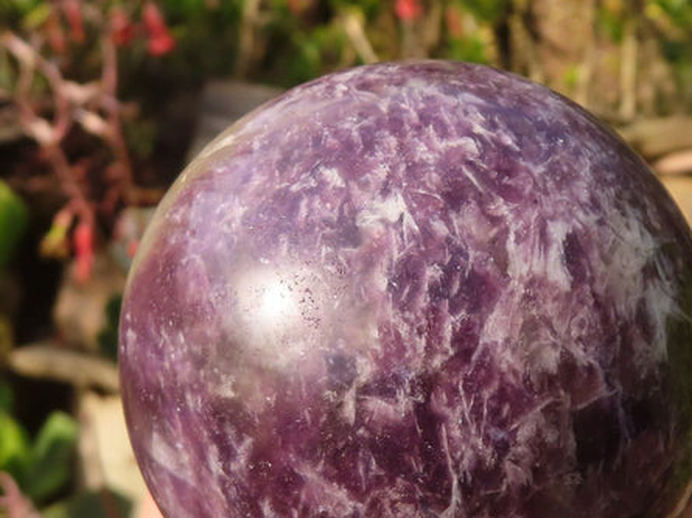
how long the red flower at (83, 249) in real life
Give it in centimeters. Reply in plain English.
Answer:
The actual length of the red flower at (83, 249) is close to 1.7 centimetres.
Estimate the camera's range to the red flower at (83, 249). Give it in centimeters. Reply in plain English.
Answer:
Along the camera's viewing axis, the red flower at (83, 249) is 45.0 centimetres out.
